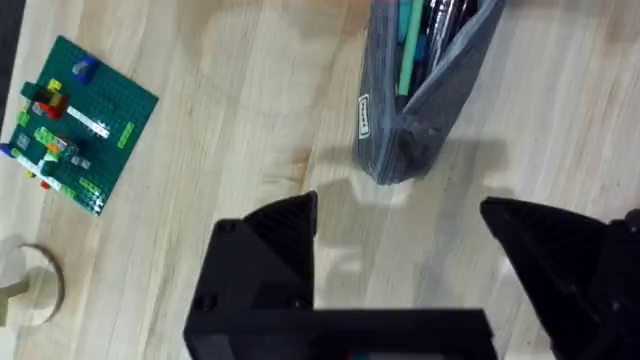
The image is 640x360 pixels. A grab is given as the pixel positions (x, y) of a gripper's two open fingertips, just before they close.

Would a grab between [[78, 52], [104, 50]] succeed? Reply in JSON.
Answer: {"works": false, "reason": "slips"}

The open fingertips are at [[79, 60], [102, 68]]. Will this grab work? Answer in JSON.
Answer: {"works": true}

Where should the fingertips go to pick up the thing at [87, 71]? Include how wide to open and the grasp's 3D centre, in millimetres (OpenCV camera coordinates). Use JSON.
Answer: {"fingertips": [[69, 69], [111, 73]], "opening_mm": 61, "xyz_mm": [-270, -134, 434]}

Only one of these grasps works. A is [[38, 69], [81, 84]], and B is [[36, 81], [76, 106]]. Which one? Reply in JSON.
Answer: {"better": "B", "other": "slips"}

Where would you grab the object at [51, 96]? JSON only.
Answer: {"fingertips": [[48, 131], [55, 72]]}

